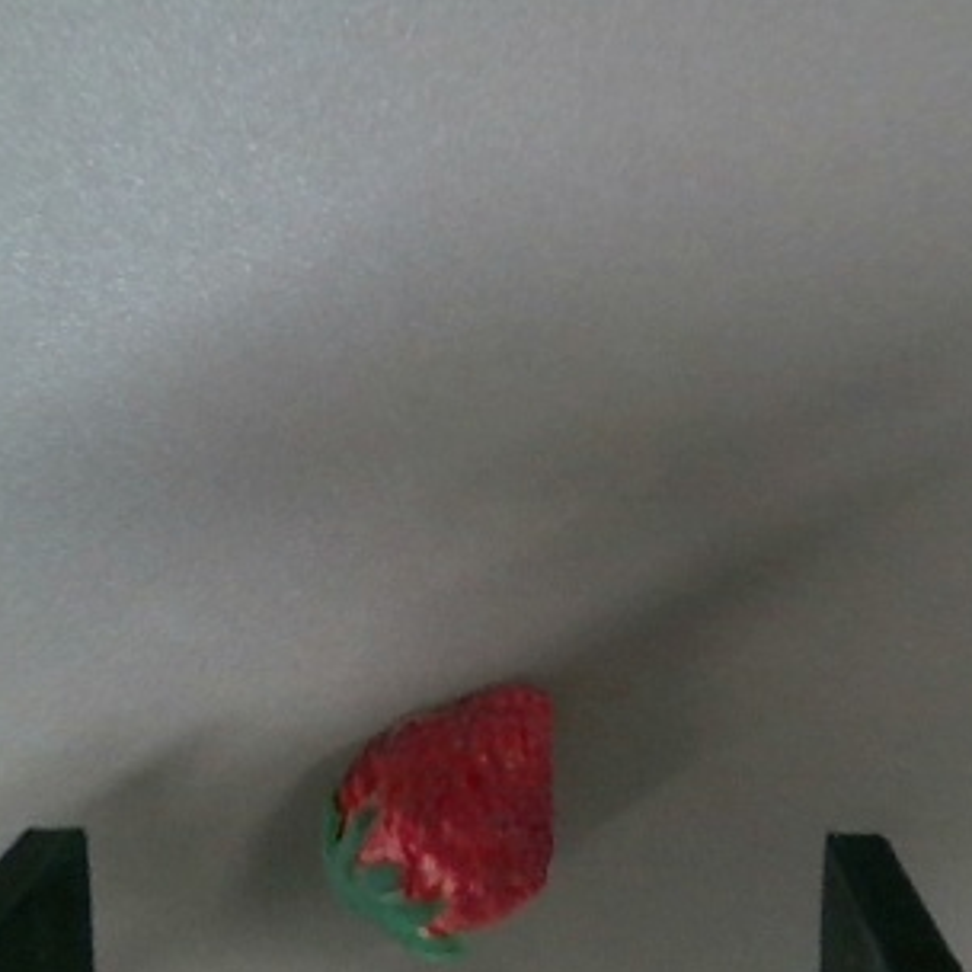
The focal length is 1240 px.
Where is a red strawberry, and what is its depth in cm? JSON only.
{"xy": [439, 839], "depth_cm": 16.9}
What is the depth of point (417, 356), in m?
0.18
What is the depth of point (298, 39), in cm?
17.2
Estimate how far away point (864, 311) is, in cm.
18.6
